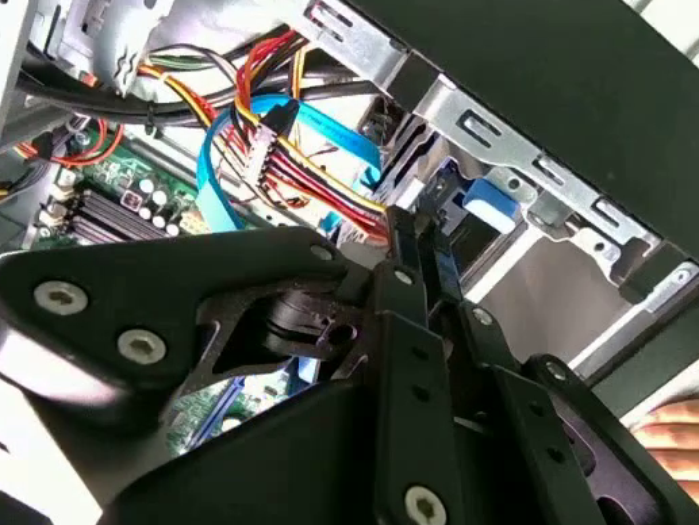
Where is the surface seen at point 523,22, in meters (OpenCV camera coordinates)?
(0.042, -0.058, 0.128)

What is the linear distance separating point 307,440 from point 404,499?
0.02 metres

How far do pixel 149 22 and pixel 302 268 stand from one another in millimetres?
189

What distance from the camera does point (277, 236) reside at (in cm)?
11.2

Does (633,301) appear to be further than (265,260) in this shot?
Yes

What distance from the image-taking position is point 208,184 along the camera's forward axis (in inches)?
5.68

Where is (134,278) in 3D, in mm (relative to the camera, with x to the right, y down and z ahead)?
(-33, 2, 82)

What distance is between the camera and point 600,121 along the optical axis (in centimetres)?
13.7

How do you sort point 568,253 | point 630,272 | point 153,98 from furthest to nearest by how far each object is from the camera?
point 153,98 → point 568,253 → point 630,272

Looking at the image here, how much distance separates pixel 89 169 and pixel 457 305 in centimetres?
27.7

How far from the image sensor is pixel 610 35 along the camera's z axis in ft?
0.42

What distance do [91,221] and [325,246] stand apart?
270mm

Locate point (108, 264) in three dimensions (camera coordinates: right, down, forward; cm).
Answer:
(-3.6, 0.0, 8.2)

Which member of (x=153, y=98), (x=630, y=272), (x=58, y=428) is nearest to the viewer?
(x=58, y=428)

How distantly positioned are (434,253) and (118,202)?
0.25m

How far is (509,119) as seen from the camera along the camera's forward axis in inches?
5.48

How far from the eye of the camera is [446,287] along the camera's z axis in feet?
0.44

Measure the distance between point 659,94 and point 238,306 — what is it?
0.12 m

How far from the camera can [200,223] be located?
1.082 feet

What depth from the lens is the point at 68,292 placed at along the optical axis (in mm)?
74

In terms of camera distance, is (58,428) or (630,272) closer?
(58,428)

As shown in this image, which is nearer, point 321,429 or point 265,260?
point 321,429

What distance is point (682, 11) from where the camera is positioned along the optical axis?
0.28 meters
